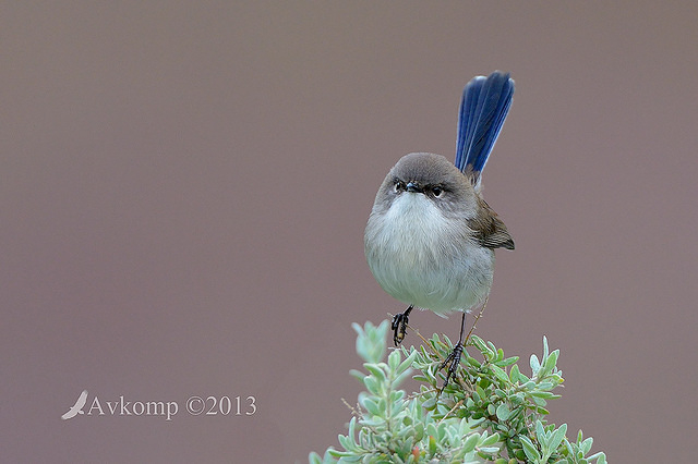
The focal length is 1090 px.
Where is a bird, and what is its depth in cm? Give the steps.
Location: (443, 219)
Edge pixels: (397, 345), (480, 77)
Size in pixels = √((480 − 397)² + (345 − 77)²) = 281 px
Real size ≈ 9.3 cm
Distance = focal length × real size ÷ size in pixels = 1090 × 9.3 ÷ 281 = 36.1 cm
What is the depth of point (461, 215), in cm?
37.2
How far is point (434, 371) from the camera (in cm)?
28.6
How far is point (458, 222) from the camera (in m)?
0.367
